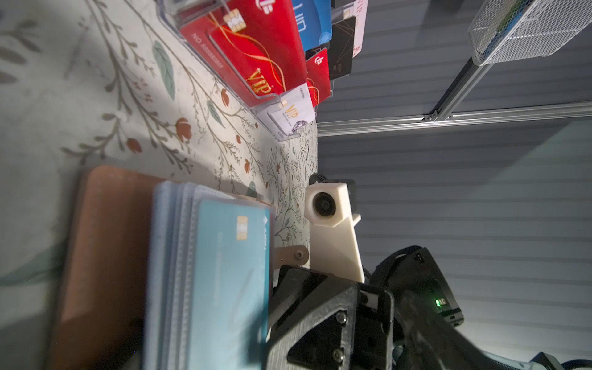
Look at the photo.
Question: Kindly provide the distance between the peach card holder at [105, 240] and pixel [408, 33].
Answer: My estimate is 0.621 metres.

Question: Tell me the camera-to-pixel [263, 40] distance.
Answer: Roughly 0.125 metres from the viewpoint.

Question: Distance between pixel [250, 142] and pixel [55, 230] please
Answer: 0.146 metres

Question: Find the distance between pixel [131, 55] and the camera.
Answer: Pixel [131, 55] sits about 0.084 metres away.

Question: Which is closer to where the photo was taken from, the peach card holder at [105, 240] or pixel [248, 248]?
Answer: The peach card holder at [105, 240] is nearer.

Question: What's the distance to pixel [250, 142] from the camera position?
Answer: Somewhere near 0.195 metres.

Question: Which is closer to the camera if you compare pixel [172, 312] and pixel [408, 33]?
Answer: I'd say pixel [172, 312].

